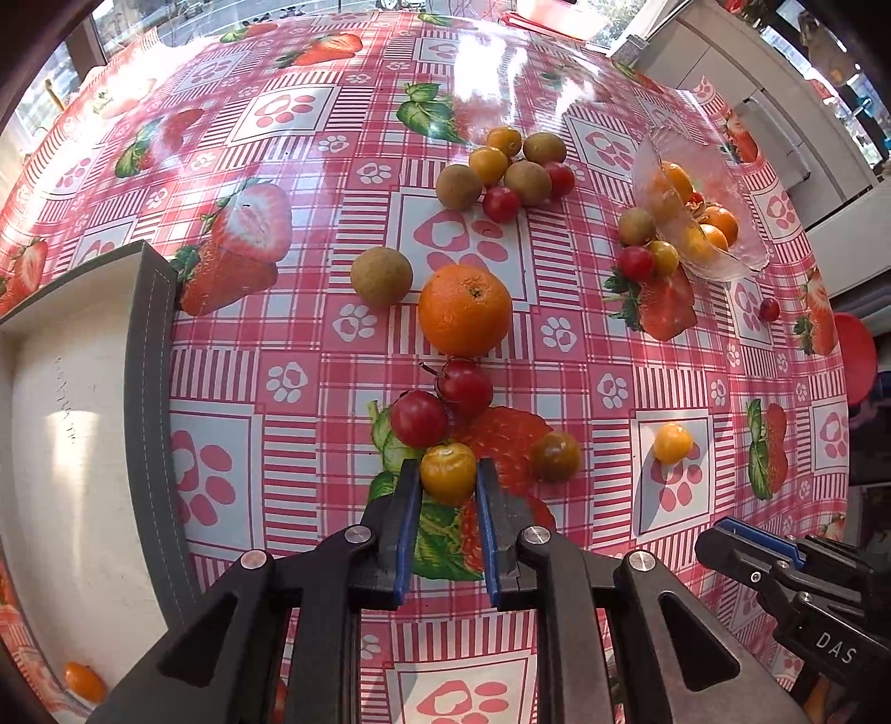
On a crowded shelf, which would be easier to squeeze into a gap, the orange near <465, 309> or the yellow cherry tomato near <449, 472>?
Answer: the yellow cherry tomato
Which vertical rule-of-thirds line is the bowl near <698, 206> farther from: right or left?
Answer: left
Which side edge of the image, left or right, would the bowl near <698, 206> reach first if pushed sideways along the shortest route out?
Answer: right
